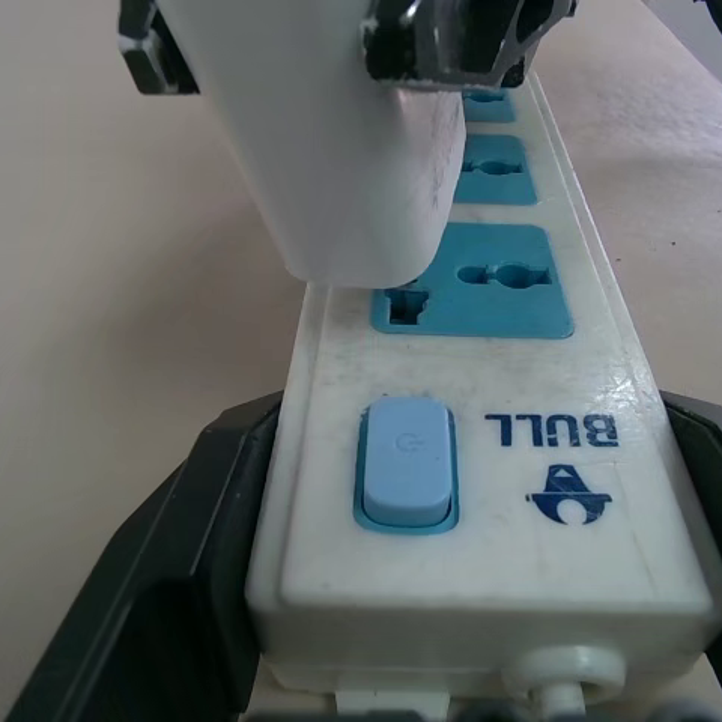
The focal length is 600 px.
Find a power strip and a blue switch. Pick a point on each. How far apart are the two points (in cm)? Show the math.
Power strip: pixel (573, 582), depth ≈ 6.6 cm
Blue switch: pixel (406, 495), depth ≈ 6.8 cm
Offset across the image ≈ 2.1 cm
Depth offset = 6.8 − 6.6 = 0.2 cm
Distance = √(offset across the image² + depth offset²) = √(2.1² + 0.2²) = 2.1 cm
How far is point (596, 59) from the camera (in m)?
0.279
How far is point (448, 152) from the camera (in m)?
0.093
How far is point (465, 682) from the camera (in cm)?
7.5
